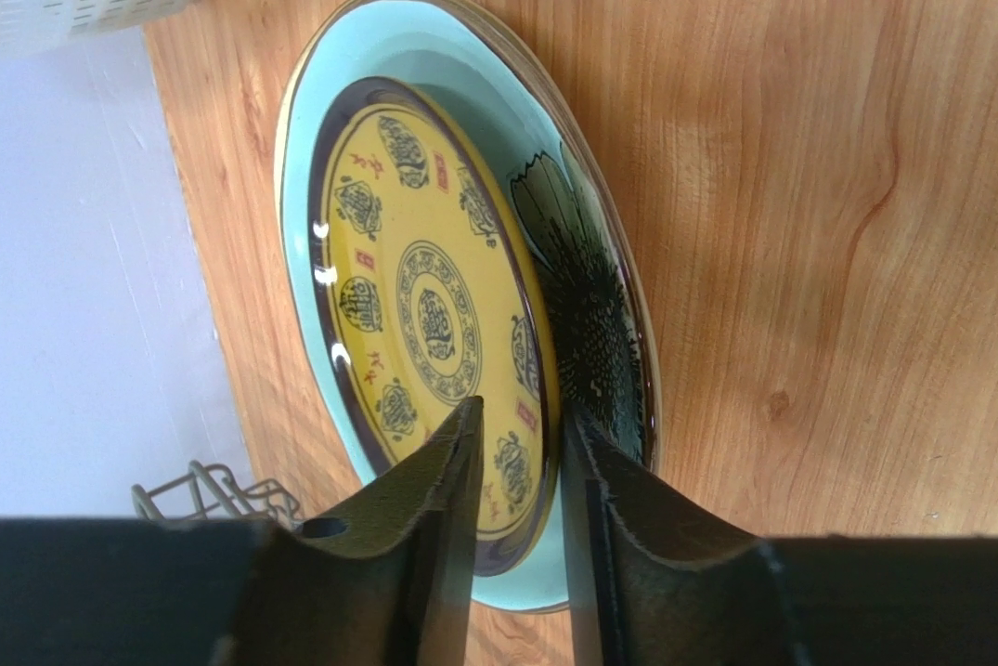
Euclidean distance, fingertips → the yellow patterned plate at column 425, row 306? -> I estimate 6.9 cm.
